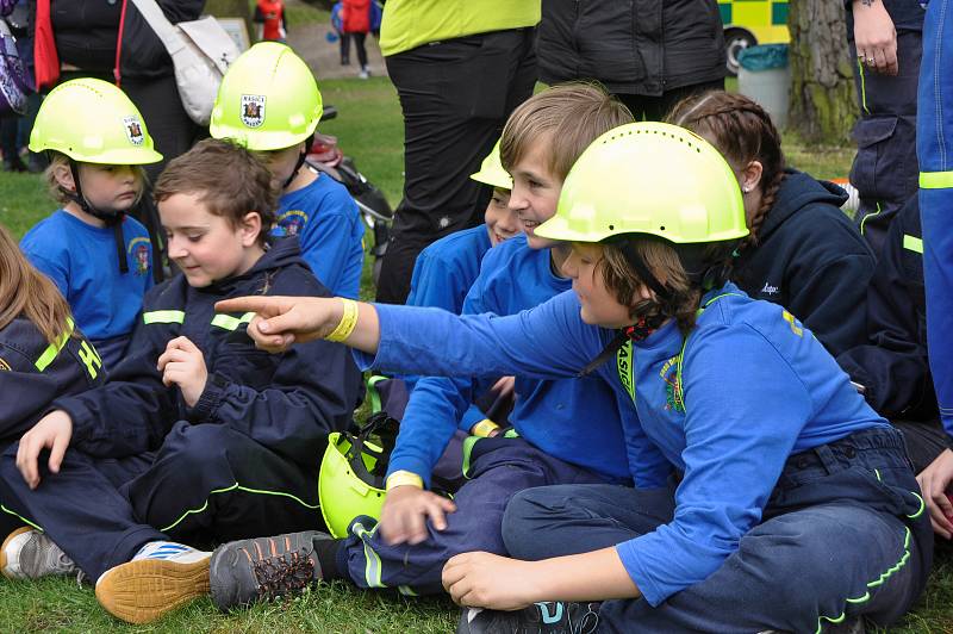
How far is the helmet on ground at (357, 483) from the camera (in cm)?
346.1
